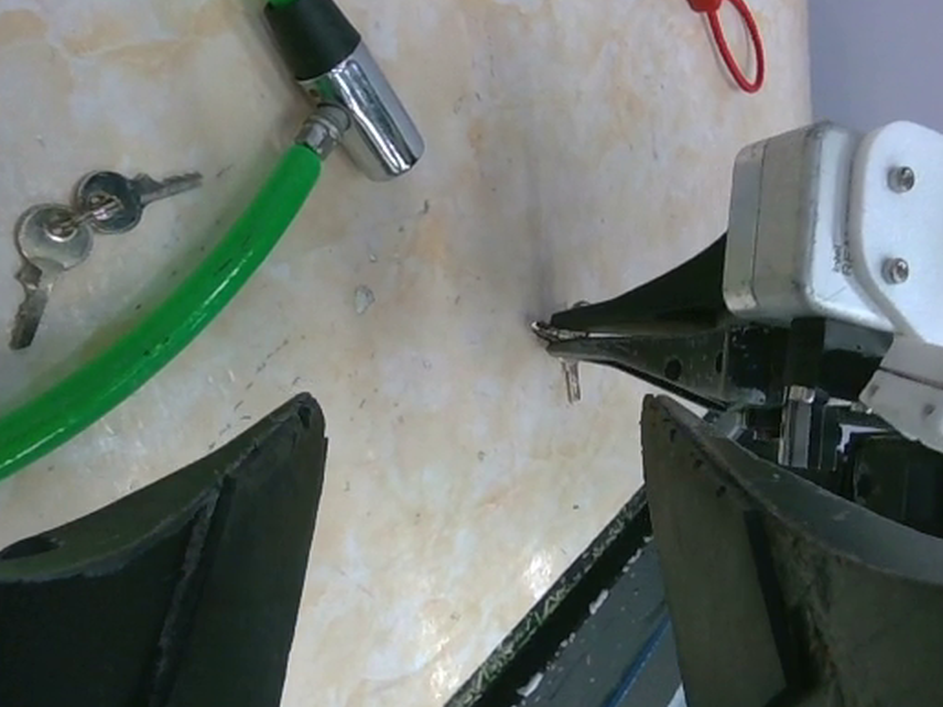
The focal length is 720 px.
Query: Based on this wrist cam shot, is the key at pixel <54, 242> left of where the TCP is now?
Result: yes
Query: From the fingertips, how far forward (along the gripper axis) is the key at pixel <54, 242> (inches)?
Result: 1.2 in
